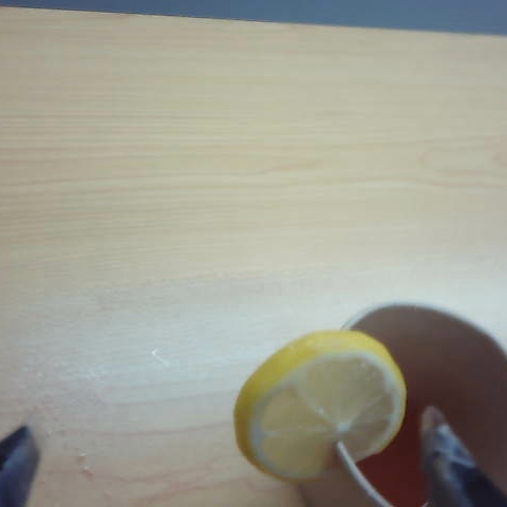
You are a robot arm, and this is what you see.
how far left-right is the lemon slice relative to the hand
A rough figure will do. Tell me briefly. 25 millimetres to the right.
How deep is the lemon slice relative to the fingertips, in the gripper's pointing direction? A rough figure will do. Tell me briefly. 35 millimetres.
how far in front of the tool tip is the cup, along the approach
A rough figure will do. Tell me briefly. About 73 millimetres, forward only.
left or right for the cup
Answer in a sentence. It's right for the cup.
